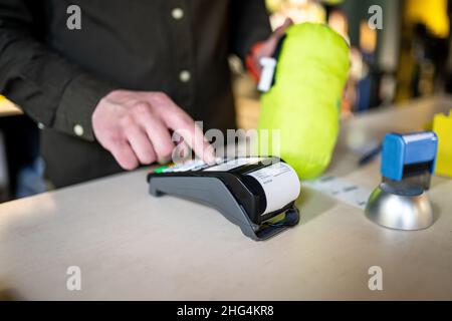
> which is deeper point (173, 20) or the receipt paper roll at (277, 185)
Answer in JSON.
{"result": "point (173, 20)"}
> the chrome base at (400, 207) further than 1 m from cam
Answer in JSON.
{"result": false}
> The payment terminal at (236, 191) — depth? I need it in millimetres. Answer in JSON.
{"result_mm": 739}
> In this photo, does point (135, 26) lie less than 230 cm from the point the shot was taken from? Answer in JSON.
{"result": true}
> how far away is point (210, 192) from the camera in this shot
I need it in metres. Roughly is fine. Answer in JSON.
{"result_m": 0.77}
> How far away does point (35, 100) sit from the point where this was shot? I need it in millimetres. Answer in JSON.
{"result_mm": 918}
